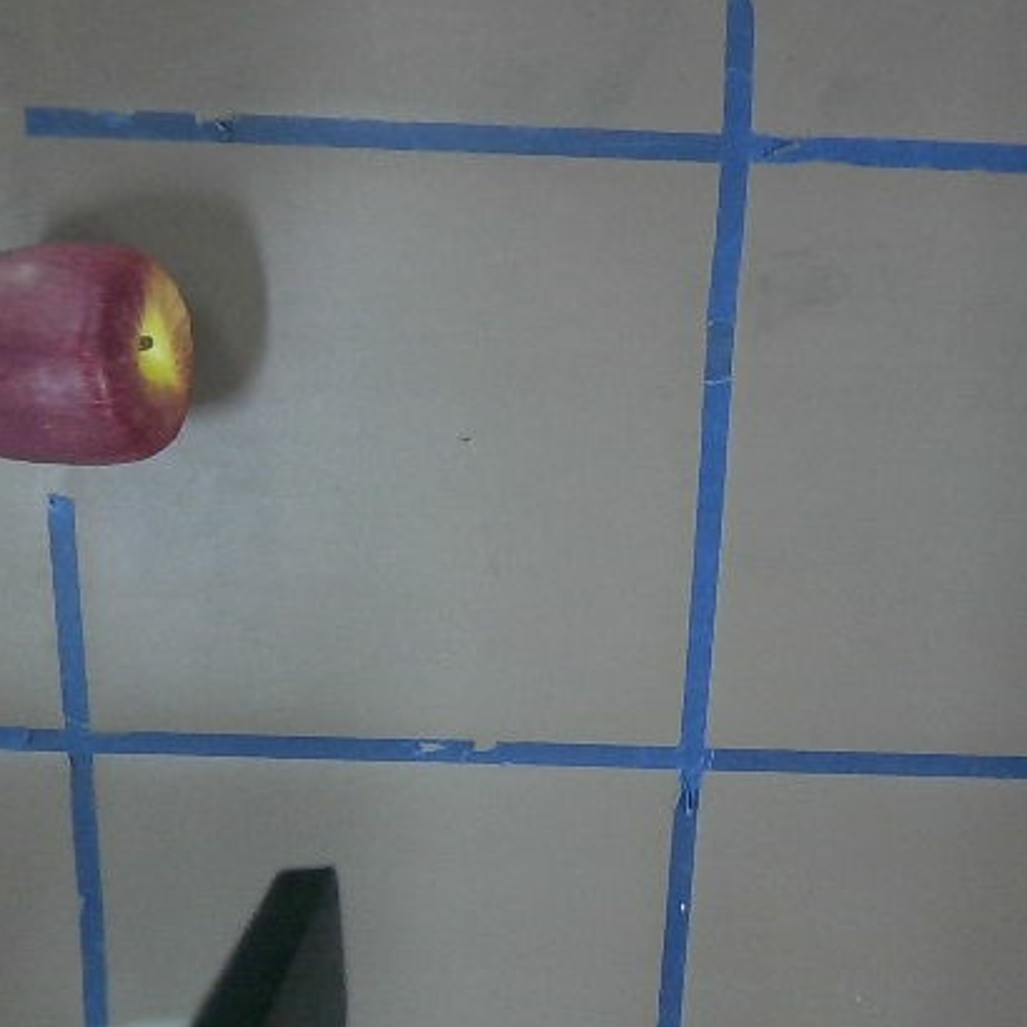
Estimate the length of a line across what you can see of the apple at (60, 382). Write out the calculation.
True span ~ 6.9 cm
Edges: (60, 244), (60, 462)
Span in the image = 462 - 244 = 218 px
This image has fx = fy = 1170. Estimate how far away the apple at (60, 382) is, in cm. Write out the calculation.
Distance from the camera = focal length * true span / span in the image = 1170 * 6.9 / 218 = 37.0 cm
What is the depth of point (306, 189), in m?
0.41
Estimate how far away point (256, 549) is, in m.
0.45
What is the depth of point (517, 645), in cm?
45.8
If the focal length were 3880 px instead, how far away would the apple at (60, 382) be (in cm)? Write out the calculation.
Distance from the camera = focal length * true span / span in the image = 3880 * 6.9 / 218 = 122.8 cm
